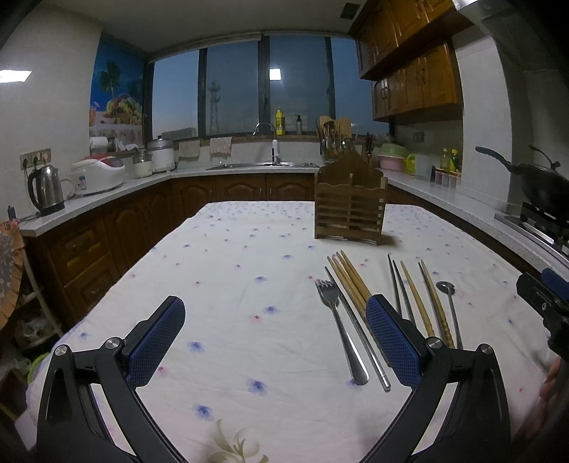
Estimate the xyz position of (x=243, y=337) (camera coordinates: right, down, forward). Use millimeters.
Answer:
(-32, 107, 210)

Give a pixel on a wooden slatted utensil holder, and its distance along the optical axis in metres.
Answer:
[350,210], 0.412 metres

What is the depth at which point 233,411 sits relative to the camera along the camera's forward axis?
129 millimetres

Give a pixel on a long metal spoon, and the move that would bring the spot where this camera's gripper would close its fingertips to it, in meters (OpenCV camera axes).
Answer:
[451, 306], offset (0.245, 0.065, 0.086)

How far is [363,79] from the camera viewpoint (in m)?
1.652

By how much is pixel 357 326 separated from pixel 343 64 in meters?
2.368

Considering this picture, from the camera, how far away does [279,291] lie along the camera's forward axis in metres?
0.287

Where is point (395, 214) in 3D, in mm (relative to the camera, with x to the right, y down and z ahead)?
(381, -61, 610)

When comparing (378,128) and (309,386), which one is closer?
(309,386)

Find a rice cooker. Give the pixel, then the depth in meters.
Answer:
[98,175], 0.854 meters

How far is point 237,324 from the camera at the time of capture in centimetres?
22.8

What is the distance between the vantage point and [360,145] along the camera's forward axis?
1722mm

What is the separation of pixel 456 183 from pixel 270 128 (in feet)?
5.193

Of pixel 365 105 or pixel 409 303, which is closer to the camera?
pixel 409 303

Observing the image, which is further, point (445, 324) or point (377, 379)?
point (445, 324)

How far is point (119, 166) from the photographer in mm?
975

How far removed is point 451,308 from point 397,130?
2182mm

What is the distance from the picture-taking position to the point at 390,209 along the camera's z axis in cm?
66.5

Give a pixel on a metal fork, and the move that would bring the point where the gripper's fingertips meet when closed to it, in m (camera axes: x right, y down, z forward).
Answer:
(340,328), offset (0.073, 0.069, 0.088)

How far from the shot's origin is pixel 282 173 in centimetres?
141.0

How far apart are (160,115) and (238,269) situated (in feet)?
7.857

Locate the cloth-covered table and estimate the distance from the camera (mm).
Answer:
(228, 285), 299 mm

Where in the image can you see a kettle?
(46, 191)
